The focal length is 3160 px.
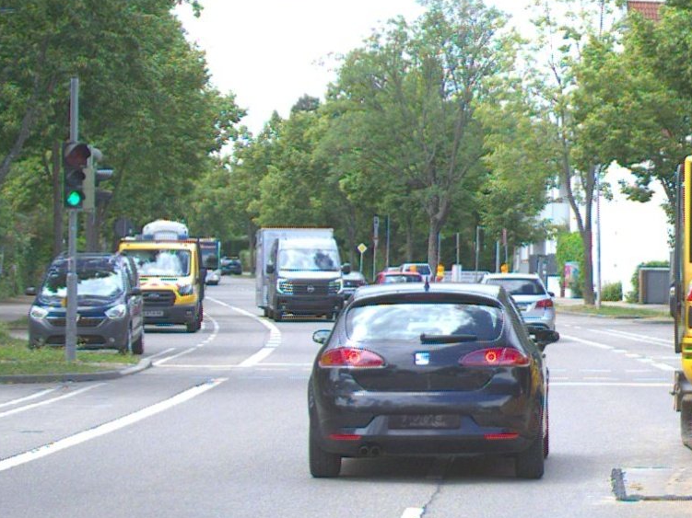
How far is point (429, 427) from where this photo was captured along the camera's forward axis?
72.5ft

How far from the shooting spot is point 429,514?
1997 cm

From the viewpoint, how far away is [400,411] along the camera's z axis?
2211cm

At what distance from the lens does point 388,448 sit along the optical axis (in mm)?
22335

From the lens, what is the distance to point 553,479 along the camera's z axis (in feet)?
74.0

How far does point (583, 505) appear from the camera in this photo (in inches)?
814

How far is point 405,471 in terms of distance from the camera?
24176 millimetres
